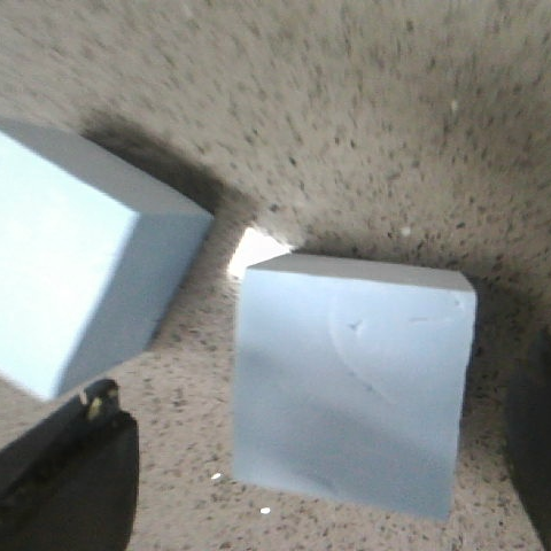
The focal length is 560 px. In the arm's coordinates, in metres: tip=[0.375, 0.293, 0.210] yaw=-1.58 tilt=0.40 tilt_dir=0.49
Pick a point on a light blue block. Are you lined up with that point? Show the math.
Light blue block: at (355, 347)
Spot straight below the gripper: (339, 386)
Offset right in the picture ≈ 0.005 m
Offset up in the picture ≈ 0.010 m
Picture right, in the arm's axes = (cos(yaw), sin(yaw)) = (cos(-1.58), sin(-1.58)) = (-0.009, -1.000)
Picture up, in the arm's axes = (-sin(yaw), cos(yaw)) = (1.000, -0.009)
Move = offset right · picture right + offset up · picture up = 0.005 · (-0.009, -1.000) + 0.010 · (1.000, -0.009) = (0.010, -0.005) m
Target = tip + move = (0.375, 0.293) + (0.010, -0.005) = (0.385, 0.288) m
Distance to move = √(0.010² + (-0.005)²) = 0.011 m
Lined up (within 0.02 m)? 0.011 < 0.02, so yes
